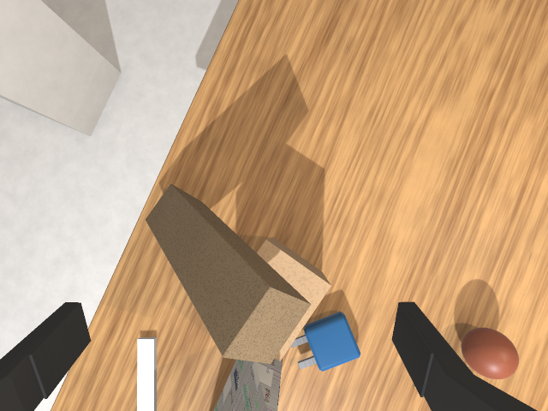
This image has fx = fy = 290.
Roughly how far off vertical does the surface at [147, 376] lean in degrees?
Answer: 90
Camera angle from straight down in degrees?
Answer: 7
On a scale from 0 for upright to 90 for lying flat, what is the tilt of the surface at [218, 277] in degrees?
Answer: 48
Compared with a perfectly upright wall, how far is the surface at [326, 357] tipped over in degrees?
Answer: 90
